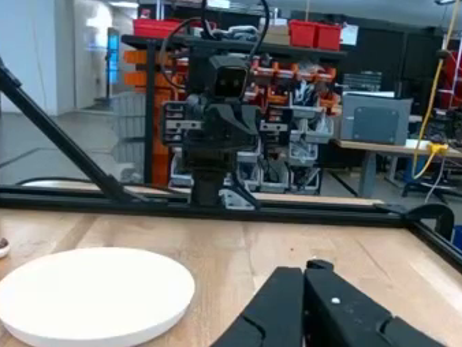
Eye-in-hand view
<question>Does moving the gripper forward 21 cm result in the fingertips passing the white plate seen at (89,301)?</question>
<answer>no</answer>
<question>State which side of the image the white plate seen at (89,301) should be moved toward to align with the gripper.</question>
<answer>right</answer>
